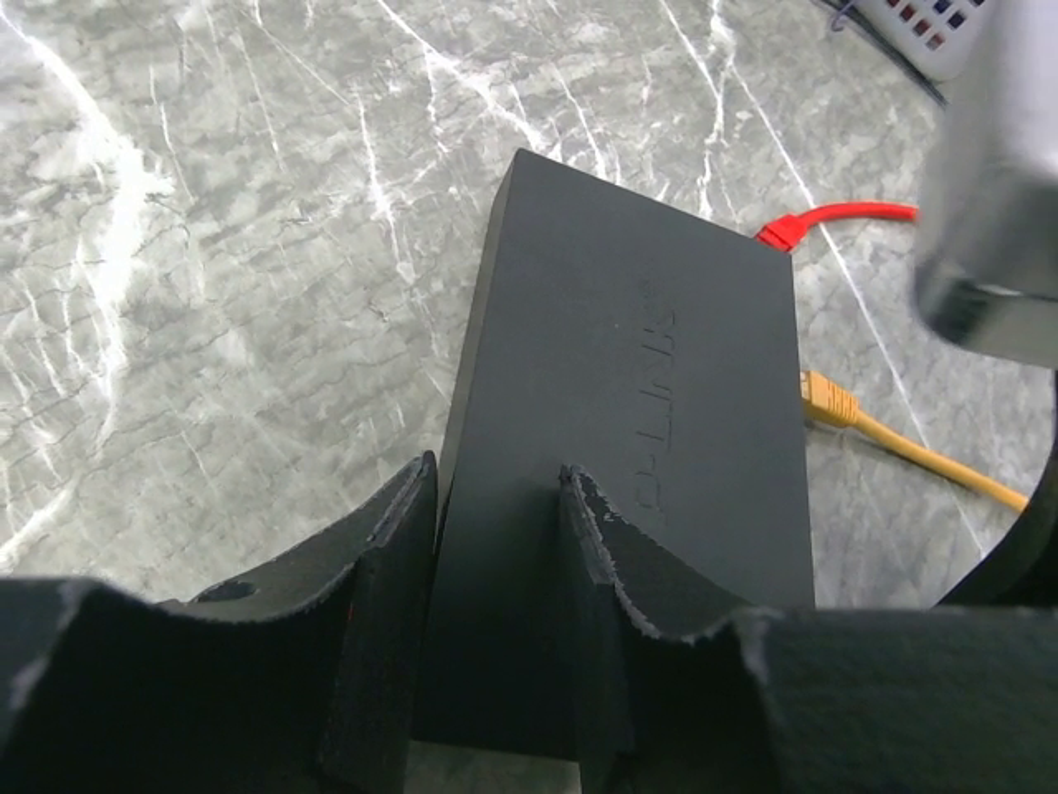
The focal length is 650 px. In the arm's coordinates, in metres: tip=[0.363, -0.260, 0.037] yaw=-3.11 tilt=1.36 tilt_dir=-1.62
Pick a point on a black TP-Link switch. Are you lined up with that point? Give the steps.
Black TP-Link switch: at (662, 364)
Spot straight below the gripper: (501, 478)
Error right in the picture ~ 0.043 m
Error up in the picture ~ 0.037 m
Picture right, in the arm's axes = (cos(yaw), sin(yaw)) = (cos(-3.11), sin(-3.11)) = (-1.000, -0.032)
Picture up, in the arm's axes = (-sin(yaw), cos(yaw)) = (0.032, -1.000)
Move = error right * picture right + error up * picture up = 0.043 * (-1.000, -0.032) + 0.037 * (0.032, -1.000) = (-0.042, -0.038) m
New position = tip + move = (0.363, -0.260) + (-0.042, -0.038) = (0.321, -0.298) m
Length of the move = sqrt((-0.042)**2 + (-0.038)**2) = 0.057 m
Lined up (within 0.02 m)? 0.057 >= 0.02, so no
